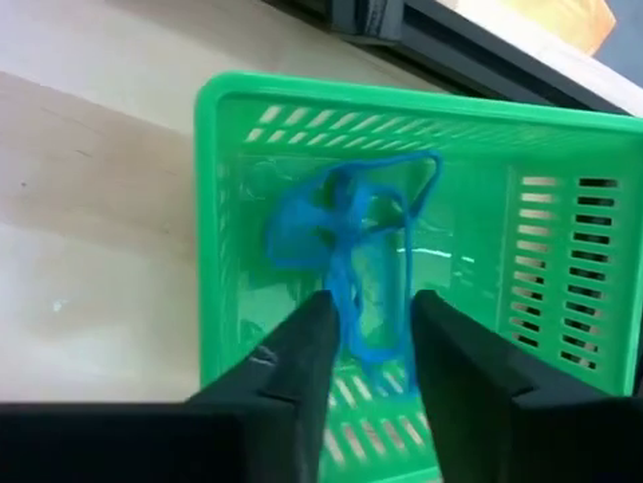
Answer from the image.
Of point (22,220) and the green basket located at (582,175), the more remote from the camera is the green basket located at (582,175).
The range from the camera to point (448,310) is 0.092 m.
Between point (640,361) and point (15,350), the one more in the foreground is point (15,350).
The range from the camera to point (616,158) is 0.154 m.
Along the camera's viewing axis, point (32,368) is 0.147 m out.
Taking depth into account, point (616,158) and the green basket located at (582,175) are 0.014 m apart.
